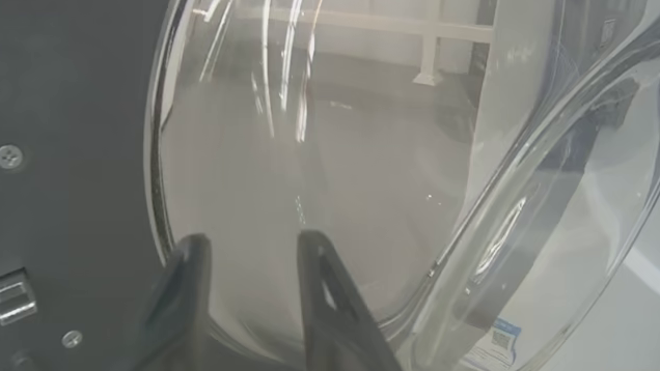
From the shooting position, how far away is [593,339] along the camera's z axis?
0.539m

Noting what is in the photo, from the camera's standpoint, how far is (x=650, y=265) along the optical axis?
1.625 feet

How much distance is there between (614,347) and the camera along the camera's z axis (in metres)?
0.532

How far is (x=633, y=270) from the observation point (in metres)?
0.489
